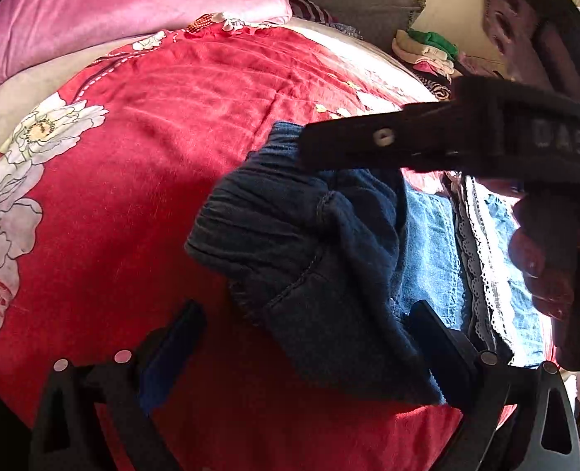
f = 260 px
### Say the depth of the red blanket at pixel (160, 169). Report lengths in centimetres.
The depth is 13.6 cm.

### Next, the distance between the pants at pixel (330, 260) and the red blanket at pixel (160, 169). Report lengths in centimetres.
Roughly 12.2 cm in a straight line.

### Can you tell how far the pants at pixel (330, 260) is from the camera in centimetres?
The camera is 6.7 cm from the pants at pixel (330, 260).

